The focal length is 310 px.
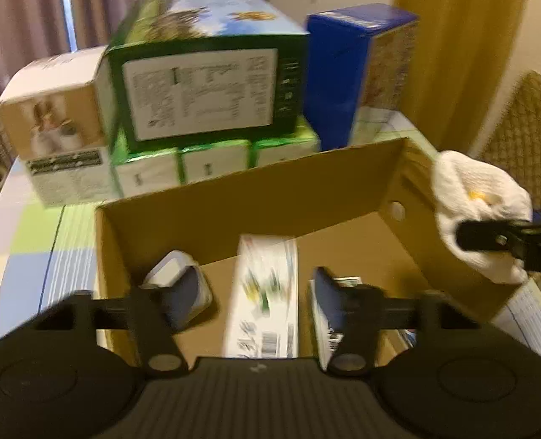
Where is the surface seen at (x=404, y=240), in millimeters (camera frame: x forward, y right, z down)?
(390, 177, 30)

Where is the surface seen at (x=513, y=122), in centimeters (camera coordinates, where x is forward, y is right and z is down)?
(66.2, 69.5, -25.6)

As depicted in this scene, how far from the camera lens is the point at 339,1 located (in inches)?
25.30

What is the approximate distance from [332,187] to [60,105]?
32.2cm

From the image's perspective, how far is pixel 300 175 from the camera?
0.996 feet

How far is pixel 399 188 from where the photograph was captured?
1.219 ft

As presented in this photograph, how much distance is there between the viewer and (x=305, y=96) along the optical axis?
0.414m

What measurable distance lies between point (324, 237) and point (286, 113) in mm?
159

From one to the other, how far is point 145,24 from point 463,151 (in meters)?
1.023

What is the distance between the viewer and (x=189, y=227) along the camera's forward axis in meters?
0.291

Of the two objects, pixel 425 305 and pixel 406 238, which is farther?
pixel 406 238

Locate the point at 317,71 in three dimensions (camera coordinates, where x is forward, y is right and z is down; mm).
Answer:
(377, 64, -193)

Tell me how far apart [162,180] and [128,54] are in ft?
0.516

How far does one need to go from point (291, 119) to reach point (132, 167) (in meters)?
0.192

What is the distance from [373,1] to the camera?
0.528m

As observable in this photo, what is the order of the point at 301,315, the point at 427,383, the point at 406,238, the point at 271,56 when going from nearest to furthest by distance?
the point at 427,383 < the point at 271,56 < the point at 301,315 < the point at 406,238

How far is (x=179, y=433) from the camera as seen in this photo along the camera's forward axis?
4.3 centimetres

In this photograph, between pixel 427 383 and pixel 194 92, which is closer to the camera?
pixel 427 383

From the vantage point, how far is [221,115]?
32.3 centimetres

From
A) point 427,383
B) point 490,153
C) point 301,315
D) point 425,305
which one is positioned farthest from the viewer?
point 490,153

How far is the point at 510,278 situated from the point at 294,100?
0.912 feet

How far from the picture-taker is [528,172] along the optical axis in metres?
0.648
